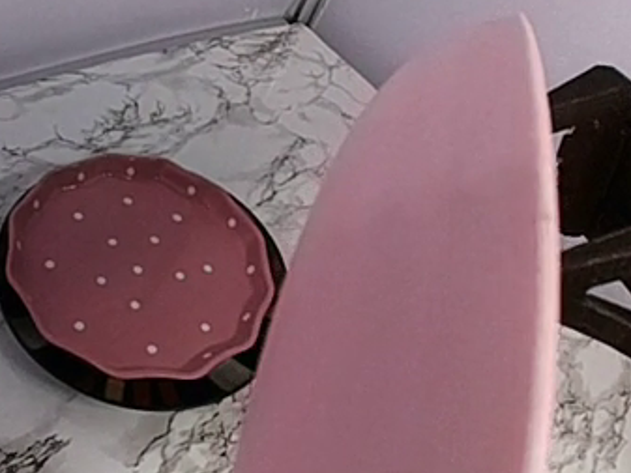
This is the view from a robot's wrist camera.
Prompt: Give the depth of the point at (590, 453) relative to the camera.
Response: ~22.0 in.

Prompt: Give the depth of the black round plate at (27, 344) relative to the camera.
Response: ~14.5 in.

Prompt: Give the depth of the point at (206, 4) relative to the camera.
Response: ~27.8 in.

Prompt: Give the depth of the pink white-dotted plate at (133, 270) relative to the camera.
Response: ~17.3 in.

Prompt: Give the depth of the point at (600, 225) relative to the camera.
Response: ~9.0 in.

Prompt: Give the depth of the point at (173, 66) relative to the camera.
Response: ~25.8 in.

